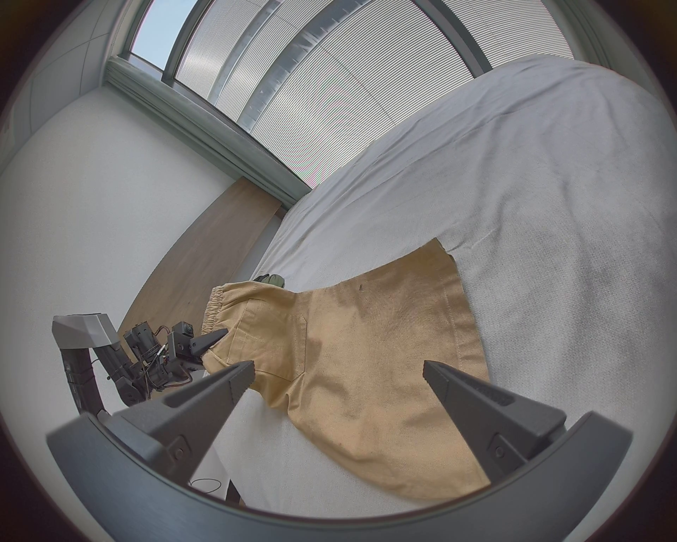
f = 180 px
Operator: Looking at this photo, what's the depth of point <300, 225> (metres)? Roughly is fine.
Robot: 0.83 m or so.
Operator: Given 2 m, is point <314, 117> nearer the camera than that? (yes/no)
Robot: Yes.
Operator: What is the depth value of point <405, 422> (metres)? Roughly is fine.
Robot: 0.14 m, roughly.
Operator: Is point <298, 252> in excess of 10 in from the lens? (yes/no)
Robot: Yes.
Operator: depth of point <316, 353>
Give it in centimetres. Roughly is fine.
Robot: Around 27 cm.
